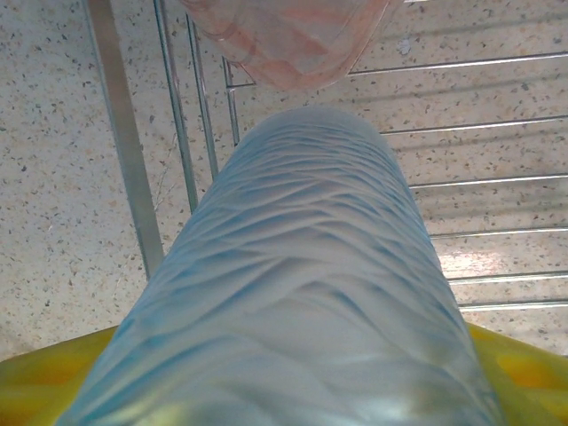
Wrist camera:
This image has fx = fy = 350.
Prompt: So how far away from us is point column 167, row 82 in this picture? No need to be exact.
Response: 8 inches.

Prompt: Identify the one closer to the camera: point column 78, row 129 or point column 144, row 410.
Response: Point column 144, row 410.

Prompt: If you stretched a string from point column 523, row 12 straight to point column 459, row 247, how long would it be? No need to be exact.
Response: 5 inches.

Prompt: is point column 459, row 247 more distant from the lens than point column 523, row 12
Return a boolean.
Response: True

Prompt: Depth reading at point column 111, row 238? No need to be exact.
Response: 9 inches.

